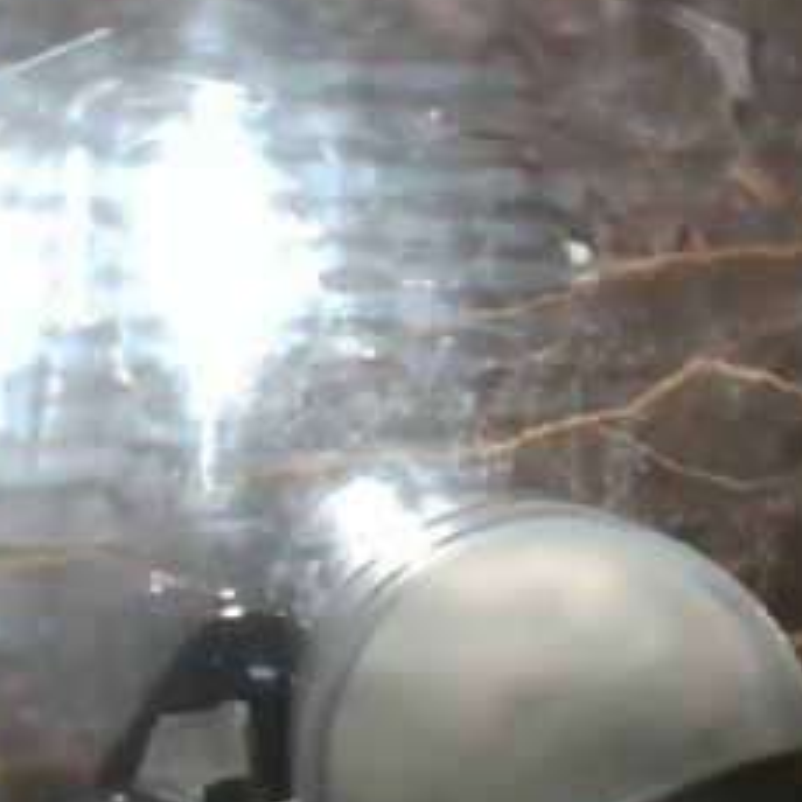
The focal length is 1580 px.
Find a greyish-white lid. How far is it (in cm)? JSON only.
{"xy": [558, 674], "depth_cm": 20.4}
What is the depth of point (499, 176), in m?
0.277
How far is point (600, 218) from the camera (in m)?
0.277
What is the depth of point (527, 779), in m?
0.202
